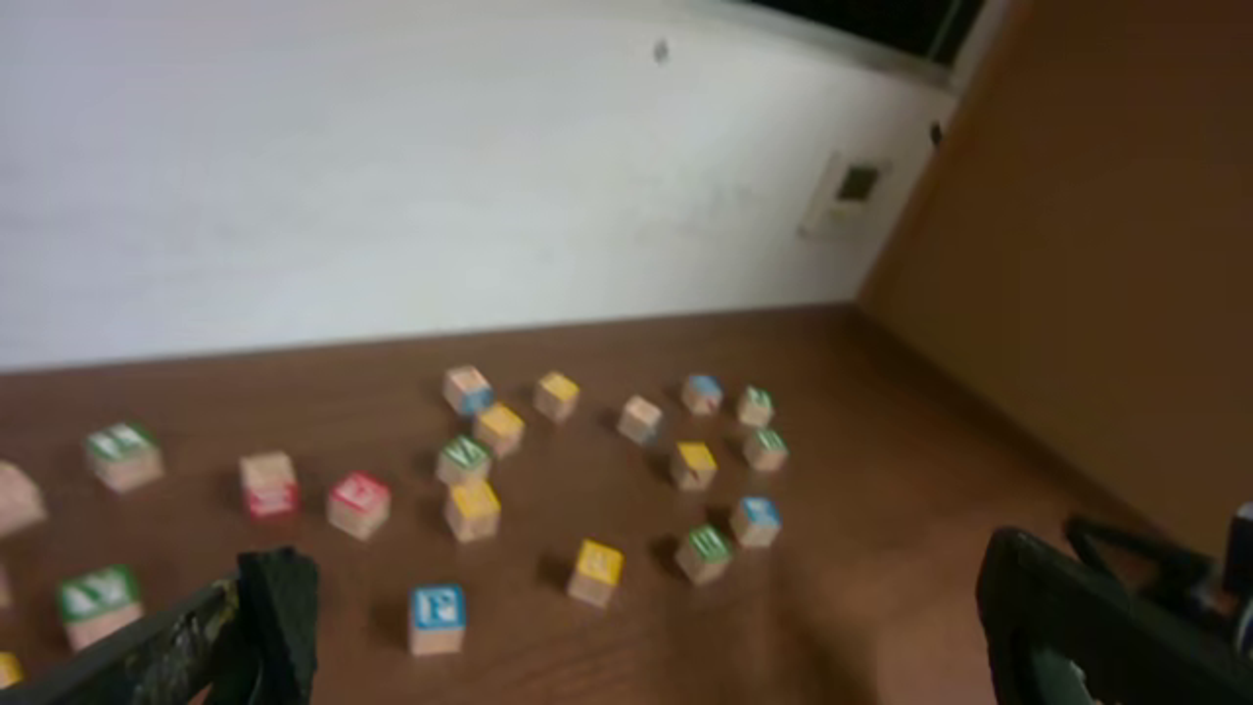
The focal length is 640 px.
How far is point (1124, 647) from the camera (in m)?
0.064
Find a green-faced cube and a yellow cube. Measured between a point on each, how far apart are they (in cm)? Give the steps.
Green-faced cube: pixel (102, 608), depth ≈ 36.1 cm
Yellow cube: pixel (498, 427), depth ≈ 57.9 cm
Offset across the image ≈ 19.9 cm
Depth offset = 57.9 - 36.1 = 21.8 cm
Straight-line distance = sqrt(offset across the image^2 + depth offset^2) = sqrt(19.9^2 + 21.8^2) = 29.5 cm
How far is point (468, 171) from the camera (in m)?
0.620
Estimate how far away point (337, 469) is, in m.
0.526
